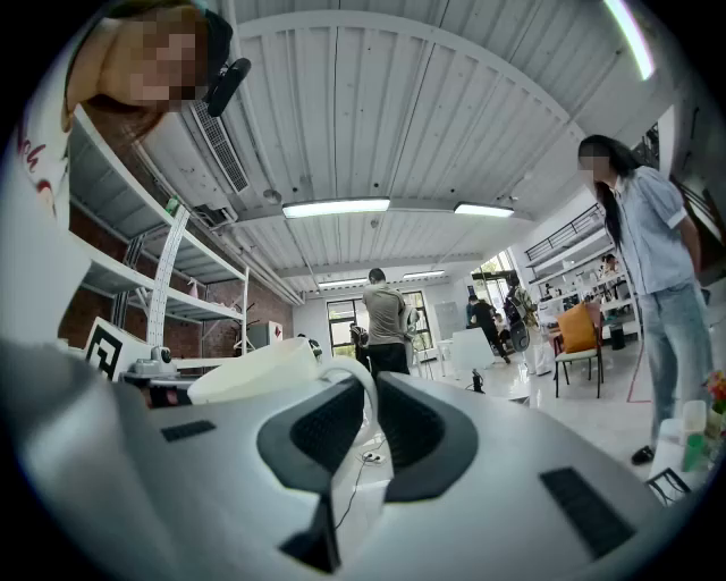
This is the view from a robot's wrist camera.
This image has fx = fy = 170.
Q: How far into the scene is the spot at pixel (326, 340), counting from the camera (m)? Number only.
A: 5.123
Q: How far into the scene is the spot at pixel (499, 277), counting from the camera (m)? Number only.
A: 5.502
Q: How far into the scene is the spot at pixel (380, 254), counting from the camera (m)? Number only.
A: 3.939
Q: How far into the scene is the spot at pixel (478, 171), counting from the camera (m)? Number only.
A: 1.875
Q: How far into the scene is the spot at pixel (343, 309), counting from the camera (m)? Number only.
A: 5.426
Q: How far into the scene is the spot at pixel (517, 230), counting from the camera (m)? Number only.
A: 3.402
